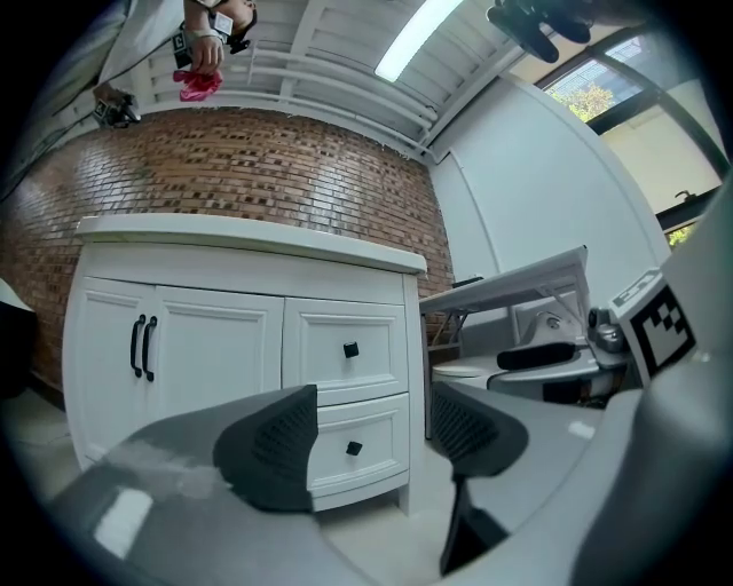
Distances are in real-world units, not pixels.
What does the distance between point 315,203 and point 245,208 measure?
389 millimetres

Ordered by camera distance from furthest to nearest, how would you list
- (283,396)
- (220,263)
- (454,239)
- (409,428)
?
(454,239) → (409,428) → (220,263) → (283,396)

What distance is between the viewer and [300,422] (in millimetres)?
69

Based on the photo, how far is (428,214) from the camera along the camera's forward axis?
1317mm

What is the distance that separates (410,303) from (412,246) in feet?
2.612

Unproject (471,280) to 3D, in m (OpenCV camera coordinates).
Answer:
(0.468, -0.063, 0.723)

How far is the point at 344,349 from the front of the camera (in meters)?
0.343

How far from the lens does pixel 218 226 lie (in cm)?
26.1

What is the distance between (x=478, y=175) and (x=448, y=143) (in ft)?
2.046

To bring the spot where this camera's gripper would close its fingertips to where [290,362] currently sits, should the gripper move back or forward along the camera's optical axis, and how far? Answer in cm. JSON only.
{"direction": "forward", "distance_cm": 19.2}

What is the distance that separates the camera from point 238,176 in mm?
756

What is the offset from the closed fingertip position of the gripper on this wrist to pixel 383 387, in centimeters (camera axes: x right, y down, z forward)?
(2.4, 15.5, 25.1)

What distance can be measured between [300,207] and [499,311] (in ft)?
4.331

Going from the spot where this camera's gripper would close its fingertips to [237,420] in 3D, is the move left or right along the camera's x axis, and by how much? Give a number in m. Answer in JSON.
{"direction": "left", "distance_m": 0.054}

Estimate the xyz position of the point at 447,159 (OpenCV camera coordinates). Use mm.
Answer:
(756, -1308, 1334)

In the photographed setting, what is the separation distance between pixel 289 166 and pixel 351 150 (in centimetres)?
56.9

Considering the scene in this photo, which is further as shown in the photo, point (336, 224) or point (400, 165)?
point (400, 165)

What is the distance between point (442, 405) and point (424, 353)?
2.700ft

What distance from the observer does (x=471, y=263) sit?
44.73 inches

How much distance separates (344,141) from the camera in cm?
116.7

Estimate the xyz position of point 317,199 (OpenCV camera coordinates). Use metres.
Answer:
(-0.303, -0.566, 0.929)

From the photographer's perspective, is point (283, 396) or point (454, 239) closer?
point (283, 396)

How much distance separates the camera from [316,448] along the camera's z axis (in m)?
0.270

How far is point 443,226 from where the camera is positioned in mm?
1369

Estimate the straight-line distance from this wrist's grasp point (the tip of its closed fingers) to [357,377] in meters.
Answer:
0.274

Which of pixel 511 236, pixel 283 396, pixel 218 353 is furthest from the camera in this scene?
pixel 511 236

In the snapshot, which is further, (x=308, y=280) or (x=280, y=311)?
(x=308, y=280)
